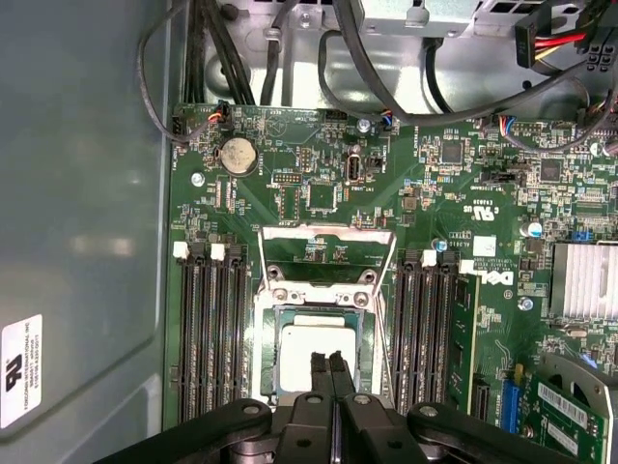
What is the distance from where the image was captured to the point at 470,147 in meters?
0.223

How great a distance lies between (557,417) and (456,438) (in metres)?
0.126

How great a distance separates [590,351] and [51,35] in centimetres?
30.4

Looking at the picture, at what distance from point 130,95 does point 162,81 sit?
0.039 m

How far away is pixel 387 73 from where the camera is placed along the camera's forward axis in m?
0.236

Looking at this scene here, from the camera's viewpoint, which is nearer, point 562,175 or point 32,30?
point 32,30

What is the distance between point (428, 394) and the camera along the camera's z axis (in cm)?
22.6

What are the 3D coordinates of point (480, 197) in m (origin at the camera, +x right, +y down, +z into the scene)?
(0.102, -0.024, 0.224)

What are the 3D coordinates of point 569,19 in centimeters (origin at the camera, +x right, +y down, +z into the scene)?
(15.8, -13.2, 22.8)

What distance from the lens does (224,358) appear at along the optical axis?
227 mm

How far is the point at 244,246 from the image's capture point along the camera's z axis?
0.225 metres

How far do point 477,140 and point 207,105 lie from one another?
0.160 m

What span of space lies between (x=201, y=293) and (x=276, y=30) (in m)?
0.165

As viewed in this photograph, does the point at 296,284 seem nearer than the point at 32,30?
No

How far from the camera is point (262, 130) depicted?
22.4 centimetres

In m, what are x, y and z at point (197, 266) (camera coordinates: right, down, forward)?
(-0.063, 0.015, 0.219)

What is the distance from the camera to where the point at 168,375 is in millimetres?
229

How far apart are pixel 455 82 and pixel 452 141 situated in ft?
0.138

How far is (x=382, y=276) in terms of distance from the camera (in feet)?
0.724

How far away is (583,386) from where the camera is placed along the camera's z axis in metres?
0.172

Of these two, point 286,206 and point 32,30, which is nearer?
point 32,30
